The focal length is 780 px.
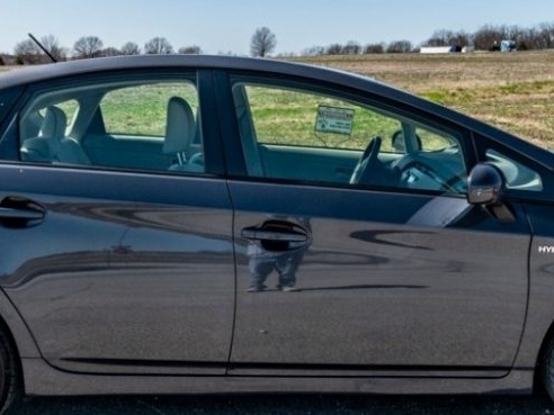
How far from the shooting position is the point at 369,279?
309 centimetres

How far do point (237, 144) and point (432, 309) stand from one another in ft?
3.43

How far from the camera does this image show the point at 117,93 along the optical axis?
339 centimetres

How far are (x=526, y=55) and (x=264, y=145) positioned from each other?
77.8m

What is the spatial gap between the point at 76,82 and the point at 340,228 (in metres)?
1.30

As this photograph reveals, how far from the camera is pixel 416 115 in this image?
331 centimetres

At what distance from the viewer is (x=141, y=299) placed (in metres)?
3.10

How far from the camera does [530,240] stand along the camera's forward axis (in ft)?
10.3

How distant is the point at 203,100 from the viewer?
3286mm

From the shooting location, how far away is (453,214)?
313 cm

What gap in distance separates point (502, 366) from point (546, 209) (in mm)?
670

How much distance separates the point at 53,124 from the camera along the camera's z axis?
3.31m

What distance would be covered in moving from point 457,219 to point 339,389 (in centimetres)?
85

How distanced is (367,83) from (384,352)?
1.16 meters

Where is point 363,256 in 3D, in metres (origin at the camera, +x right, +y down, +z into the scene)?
(0.34, 0.20, 3.08)

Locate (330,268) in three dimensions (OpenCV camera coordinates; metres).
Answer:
(0.21, 0.24, 3.07)

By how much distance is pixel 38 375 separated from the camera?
3.18m

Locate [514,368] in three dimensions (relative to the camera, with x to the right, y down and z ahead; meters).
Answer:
(0.99, 0.67, 3.21)
